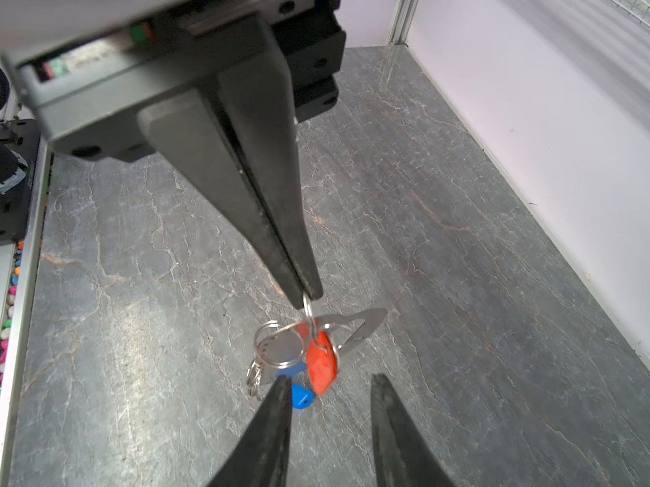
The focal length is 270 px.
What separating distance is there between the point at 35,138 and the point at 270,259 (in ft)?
1.71

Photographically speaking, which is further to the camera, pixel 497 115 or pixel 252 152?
pixel 497 115

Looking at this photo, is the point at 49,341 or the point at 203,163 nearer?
the point at 203,163

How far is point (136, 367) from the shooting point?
0.29 metres

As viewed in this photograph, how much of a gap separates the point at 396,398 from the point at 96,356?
1.130ft

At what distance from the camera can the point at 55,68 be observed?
72mm

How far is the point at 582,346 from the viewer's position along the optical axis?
0.37m

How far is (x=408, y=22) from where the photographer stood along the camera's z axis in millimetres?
660

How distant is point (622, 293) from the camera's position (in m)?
0.40

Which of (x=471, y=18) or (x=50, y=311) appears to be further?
(x=471, y=18)

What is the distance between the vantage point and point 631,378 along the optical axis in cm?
35.4

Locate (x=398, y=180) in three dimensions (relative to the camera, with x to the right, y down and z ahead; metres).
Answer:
(0.126, -0.100, 0.458)

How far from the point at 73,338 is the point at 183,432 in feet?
0.50

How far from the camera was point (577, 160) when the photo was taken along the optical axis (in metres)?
0.41

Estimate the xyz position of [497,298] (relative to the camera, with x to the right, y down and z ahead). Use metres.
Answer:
(0.243, 0.071, 0.383)

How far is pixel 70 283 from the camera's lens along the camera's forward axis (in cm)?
32.5

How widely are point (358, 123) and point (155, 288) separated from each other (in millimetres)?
414
